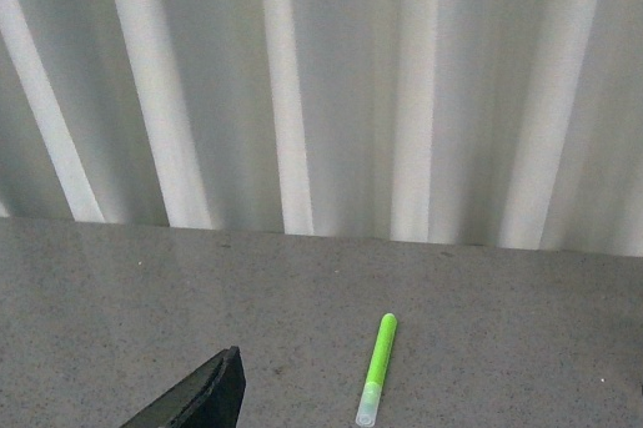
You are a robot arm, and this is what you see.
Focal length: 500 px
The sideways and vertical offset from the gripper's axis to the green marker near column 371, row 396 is 28mm to the left and 233mm down.
